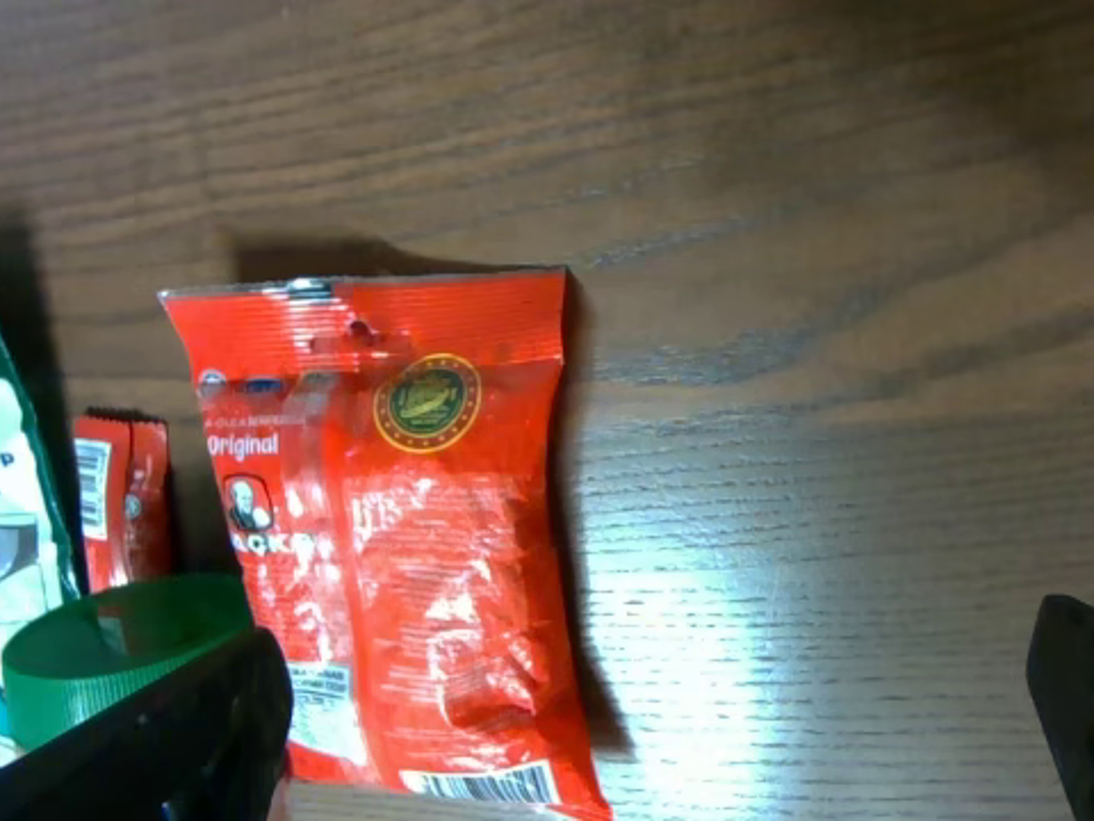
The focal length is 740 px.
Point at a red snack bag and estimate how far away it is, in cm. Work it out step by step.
Pixel: (121, 441)
Edges: (80, 502), (166, 498)
Span in pixels = sqrt((166 - 80)^2 + (502 - 498)^2) = 86 px
True span ≈ 2.8 cm
Distance = focal length * true span / span in pixels = 740 * 2.8 / 86 = 24.1 cm
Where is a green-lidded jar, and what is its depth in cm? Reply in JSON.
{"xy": [121, 637], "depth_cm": 20.9}
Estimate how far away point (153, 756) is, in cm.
7.1
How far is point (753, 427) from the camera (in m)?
0.20
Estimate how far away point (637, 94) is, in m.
0.19
